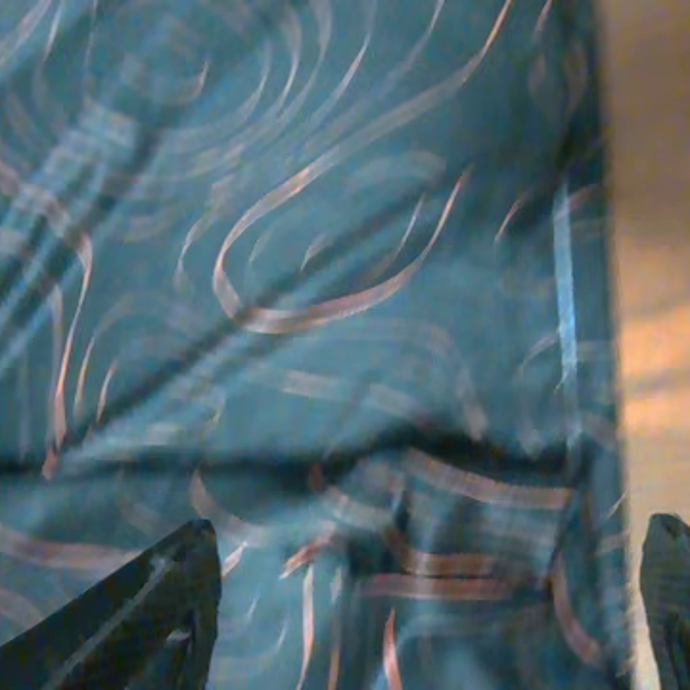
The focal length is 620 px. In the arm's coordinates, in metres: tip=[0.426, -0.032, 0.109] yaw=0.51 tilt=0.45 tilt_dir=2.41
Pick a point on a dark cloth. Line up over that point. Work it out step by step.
Dark cloth: pixel (211, 221)
Spot straight below the gripper: (482, 445)
Offset right in the picture ≈ -0.098 m
Offset up in the picture ≈ 0.078 m
Picture right, in the arm's axes = (cos(yaw), sin(yaw)) = (cos(0.51), sin(0.51)) = (0.873, 0.488)
Picture up, in the arm's axes = (-sin(yaw), cos(yaw)) = (-0.488, 0.873)
Move = offset right × picture right + offset up × picture up = -0.098 × (0.873, 0.488) + 0.078 × (-0.488, 0.873) = (-0.124, 0.020) m
Target = tip + move = (0.426, -0.032) + (-0.124, 0.020) = (0.302, -0.012) m
Length of the move = √((-0.124)² + 0.020²) = 0.126 m
Already lined up (within 0.02 m)? 0.126 ≥ 0.02, so no
